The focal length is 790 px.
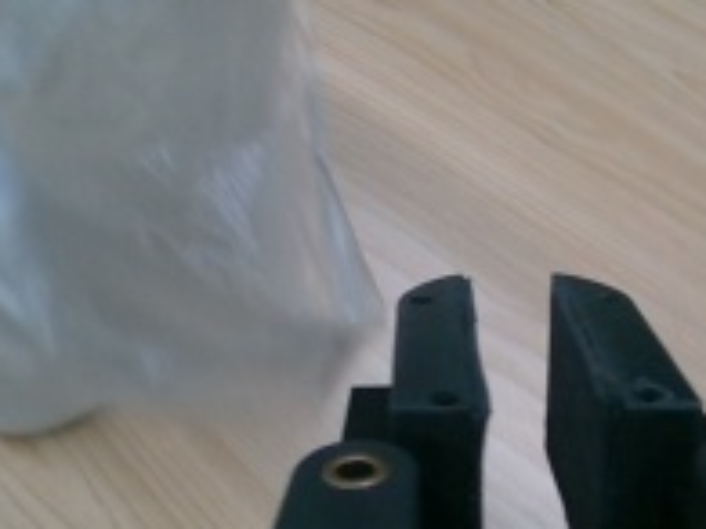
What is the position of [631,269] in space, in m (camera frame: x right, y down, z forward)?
(0.099, 0.002, 0.270)

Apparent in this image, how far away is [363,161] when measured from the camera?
0.987ft

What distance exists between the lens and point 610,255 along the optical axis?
273mm

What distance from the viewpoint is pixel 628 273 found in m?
0.269

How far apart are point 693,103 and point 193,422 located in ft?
0.804

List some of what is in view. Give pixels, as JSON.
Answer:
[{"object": "hanging bag", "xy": [41, 168]}]

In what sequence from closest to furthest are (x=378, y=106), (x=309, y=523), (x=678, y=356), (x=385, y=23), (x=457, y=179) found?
(x=309, y=523), (x=678, y=356), (x=457, y=179), (x=378, y=106), (x=385, y=23)

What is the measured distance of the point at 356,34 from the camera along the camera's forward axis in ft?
1.153

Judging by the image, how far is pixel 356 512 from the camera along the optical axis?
0.065 m

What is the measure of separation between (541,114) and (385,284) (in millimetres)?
111

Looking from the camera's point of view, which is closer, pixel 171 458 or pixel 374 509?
pixel 374 509

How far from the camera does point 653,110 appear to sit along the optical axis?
32.5 cm

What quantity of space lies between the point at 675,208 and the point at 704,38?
0.120 metres

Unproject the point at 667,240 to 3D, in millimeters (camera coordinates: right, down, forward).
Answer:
(116, -9, 278)

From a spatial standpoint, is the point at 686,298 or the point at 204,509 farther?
the point at 686,298

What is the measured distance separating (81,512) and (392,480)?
170 mm

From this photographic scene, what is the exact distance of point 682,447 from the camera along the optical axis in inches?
2.96

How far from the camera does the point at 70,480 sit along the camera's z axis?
220 millimetres
